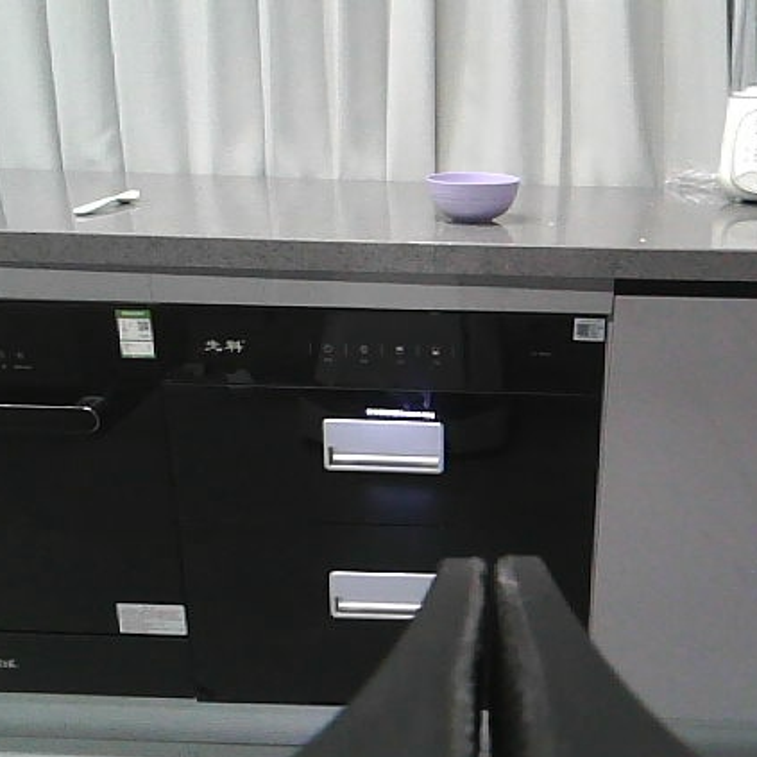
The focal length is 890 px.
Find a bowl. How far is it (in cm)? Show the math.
Pixel: (471, 197)
Opposite edges: (432, 197), (514, 197)
Span in the image = 514 − 432 = 82 px
True span ≈ 11.2 cm
Depth = focal length × true span ÷ span in the image = 890 × 11.2 ÷ 82 = 121.6 cm
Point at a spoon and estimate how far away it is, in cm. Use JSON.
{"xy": [129, 195], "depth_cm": 132.5}
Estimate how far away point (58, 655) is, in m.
1.33
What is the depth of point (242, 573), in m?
1.28
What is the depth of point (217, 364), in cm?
116.5
